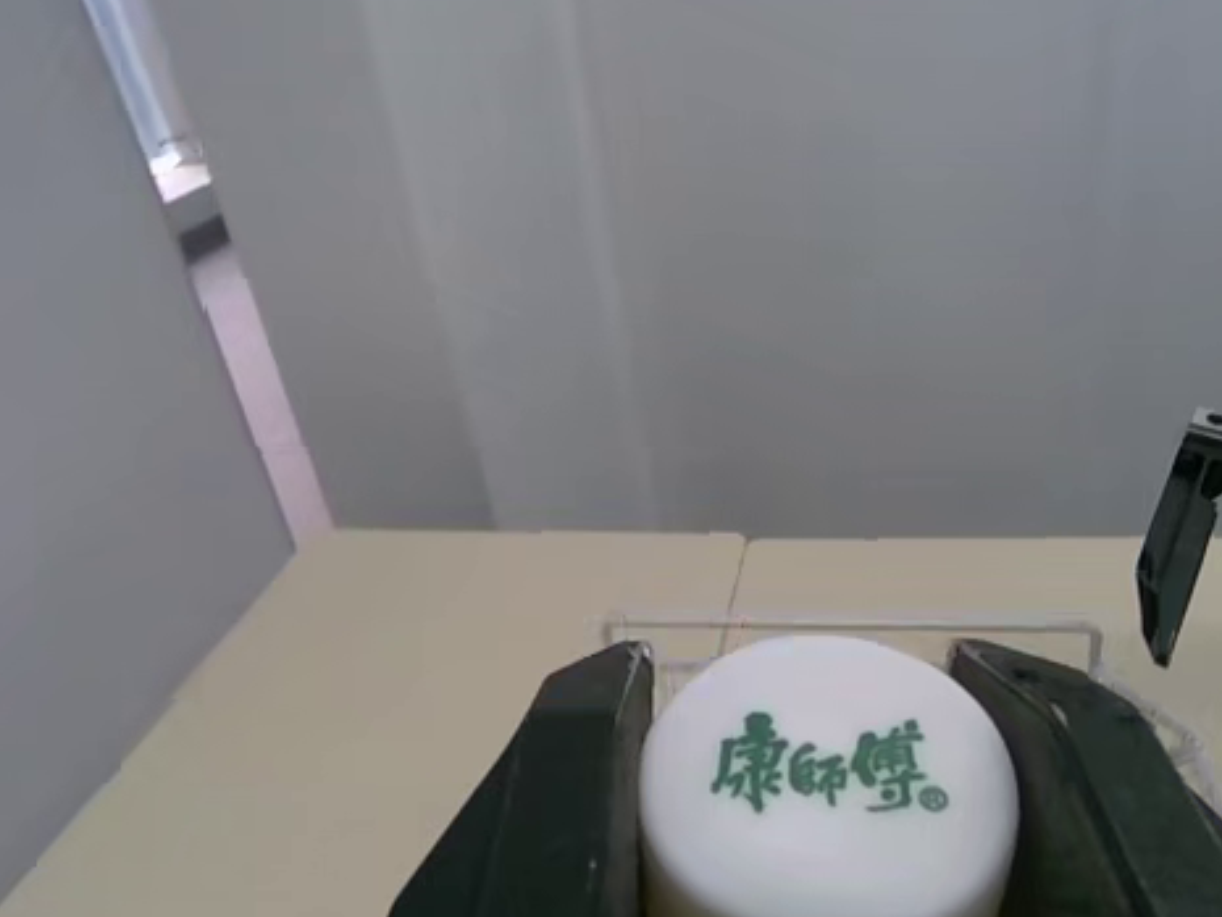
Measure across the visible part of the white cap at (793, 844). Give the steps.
Real size ≈ 2.8 cm
Opposite edges: (645, 844), (1013, 844)
Size in pixels = 1013 - 645 = 368 px
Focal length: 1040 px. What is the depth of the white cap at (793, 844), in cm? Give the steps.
Distance = focal length * real size / size in pixels = 1040 * 2.8 / 368 = 7.9 cm
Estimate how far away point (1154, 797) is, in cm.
6.8
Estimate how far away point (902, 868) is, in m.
0.074
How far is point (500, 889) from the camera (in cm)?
6.3
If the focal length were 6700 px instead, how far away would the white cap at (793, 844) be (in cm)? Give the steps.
Distance = focal length * real size / size in pixels = 6700 * 2.8 / 368 = 51.0 cm
